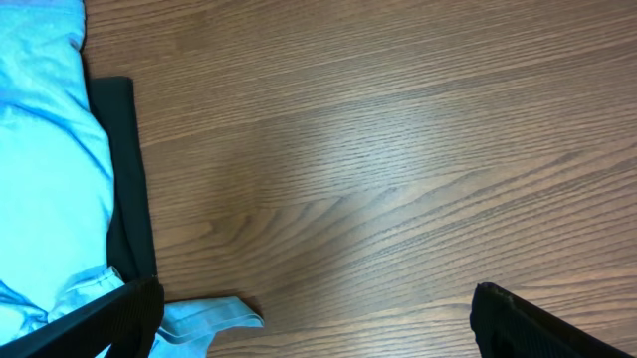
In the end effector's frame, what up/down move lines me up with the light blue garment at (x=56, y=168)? Down: 5.1 cm
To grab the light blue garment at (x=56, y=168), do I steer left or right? Left
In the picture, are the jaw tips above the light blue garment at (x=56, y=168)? No
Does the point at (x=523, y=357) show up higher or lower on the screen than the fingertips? Lower
